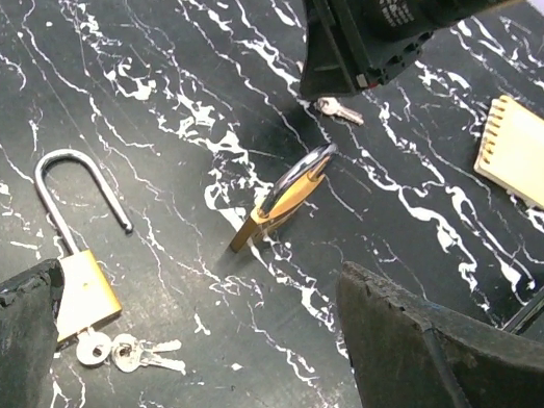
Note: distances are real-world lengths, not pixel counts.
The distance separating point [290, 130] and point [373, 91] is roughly eleven centimetres.
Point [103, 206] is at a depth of thirty-one centimetres.
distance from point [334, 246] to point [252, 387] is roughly thirteen centimetres
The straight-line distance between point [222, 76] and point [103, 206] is seventeen centimetres.
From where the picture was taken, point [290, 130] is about forty centimetres away.
